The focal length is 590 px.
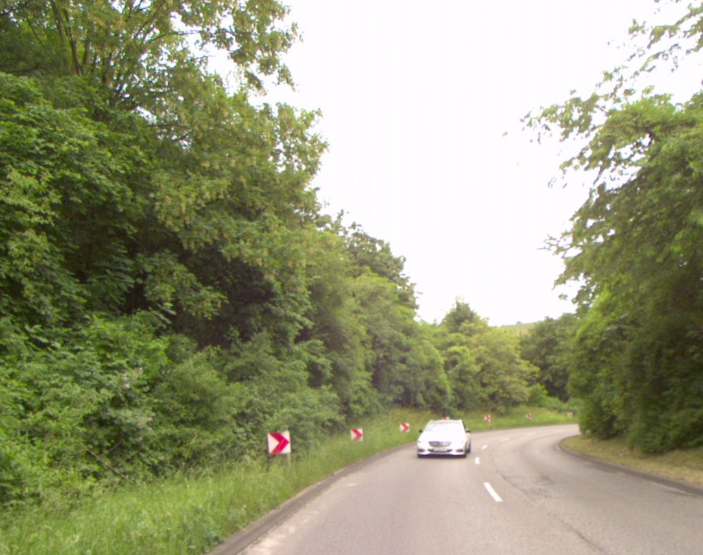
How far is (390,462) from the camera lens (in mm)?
20262

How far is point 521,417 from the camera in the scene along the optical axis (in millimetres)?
55250

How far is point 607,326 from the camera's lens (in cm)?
1898

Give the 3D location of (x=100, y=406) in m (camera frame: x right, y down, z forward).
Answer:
(-3.84, 1.97, 9.03)

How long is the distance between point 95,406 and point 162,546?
183 inches

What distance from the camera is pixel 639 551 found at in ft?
20.6

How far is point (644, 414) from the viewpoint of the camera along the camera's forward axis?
56.8 ft

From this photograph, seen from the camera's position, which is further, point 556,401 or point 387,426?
point 556,401

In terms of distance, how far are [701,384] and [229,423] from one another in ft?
41.4

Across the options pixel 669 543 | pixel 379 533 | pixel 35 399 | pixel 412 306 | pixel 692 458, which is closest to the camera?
pixel 669 543

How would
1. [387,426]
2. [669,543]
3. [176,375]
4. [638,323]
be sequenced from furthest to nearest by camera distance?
[387,426]
[638,323]
[176,375]
[669,543]

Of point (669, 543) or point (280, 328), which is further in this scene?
point (280, 328)

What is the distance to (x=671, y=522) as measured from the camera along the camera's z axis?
7.89 meters

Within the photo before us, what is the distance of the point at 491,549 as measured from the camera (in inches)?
265

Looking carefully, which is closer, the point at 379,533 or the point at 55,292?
the point at 379,533

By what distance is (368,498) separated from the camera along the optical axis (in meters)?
11.5

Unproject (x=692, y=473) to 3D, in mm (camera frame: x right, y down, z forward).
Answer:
(8076, 4493, 12874)

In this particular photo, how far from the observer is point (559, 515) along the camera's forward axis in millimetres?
8837

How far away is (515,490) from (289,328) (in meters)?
8.33

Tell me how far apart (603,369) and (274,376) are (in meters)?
14.2

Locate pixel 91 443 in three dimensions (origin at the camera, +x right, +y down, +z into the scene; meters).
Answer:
(-4.12, 2.62, 9.22)

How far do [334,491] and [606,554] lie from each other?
754 centimetres

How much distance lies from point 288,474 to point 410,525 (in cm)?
347
